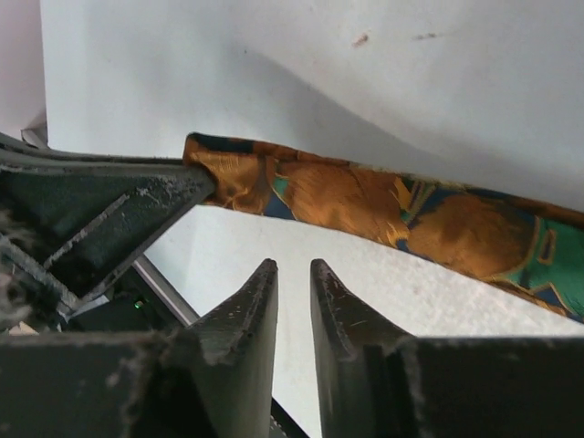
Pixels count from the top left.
Q1. Compare the depth of the spot at pixel 231,298 and the spot at pixel 547,138. Which is farther?
A1. The spot at pixel 547,138 is the farther one.

Q2. Give me the range from the camera to the spot at pixel 129,140. (in millimetres)
A2. Approximately 332 mm.

Q3. In this picture, how far from the camera is the spot at pixel 15,65? (in millimetres)
A3. Its depth is about 454 mm.

